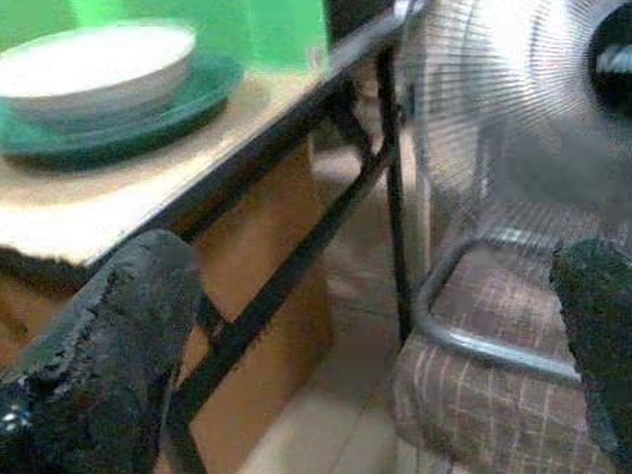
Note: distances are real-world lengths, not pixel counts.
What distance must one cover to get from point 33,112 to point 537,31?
0.378 m

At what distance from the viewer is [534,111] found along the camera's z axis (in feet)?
1.502

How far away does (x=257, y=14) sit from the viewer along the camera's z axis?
55.5cm

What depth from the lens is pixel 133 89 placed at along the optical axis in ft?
1.257

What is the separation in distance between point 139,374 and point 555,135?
45.1 cm

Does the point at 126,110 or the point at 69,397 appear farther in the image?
the point at 126,110

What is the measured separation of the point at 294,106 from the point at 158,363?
41.4 centimetres

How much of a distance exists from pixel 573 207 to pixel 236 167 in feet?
0.947

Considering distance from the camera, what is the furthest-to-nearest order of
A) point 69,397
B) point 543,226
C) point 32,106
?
point 543,226
point 32,106
point 69,397

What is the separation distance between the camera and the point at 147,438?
3.03 inches

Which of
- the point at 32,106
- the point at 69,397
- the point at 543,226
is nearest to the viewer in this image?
the point at 69,397

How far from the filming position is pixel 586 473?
463 mm

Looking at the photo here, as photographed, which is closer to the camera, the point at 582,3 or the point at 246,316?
the point at 582,3

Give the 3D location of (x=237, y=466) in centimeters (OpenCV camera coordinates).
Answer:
(-12.0, 35.1, 88.1)

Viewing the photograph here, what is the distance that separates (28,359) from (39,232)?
0.311 m

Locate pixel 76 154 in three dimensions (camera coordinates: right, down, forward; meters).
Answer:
(-0.175, -0.061, 0.418)

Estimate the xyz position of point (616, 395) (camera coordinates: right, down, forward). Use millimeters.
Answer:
(44, 23, 81)

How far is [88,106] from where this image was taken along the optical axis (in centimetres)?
37.9

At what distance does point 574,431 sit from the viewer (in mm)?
459

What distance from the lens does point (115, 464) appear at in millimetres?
70

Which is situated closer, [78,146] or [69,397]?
[69,397]

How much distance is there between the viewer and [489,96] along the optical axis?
1.556 feet
